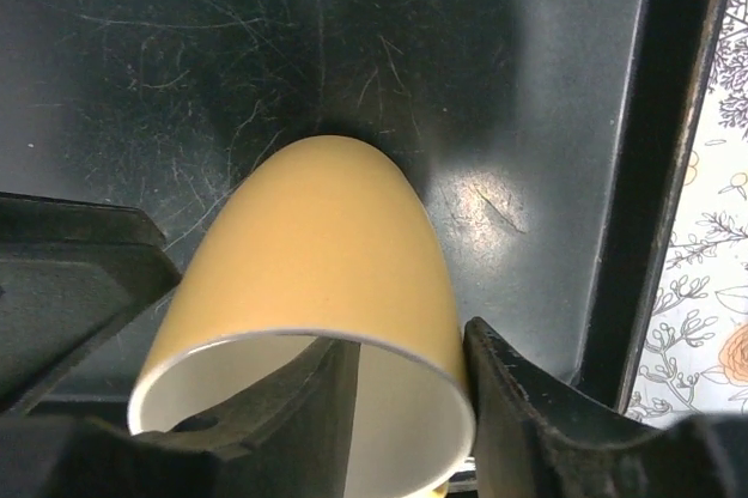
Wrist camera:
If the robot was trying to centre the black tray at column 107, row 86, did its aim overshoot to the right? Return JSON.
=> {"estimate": "yes"}
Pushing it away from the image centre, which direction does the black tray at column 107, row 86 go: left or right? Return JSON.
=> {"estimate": "left"}
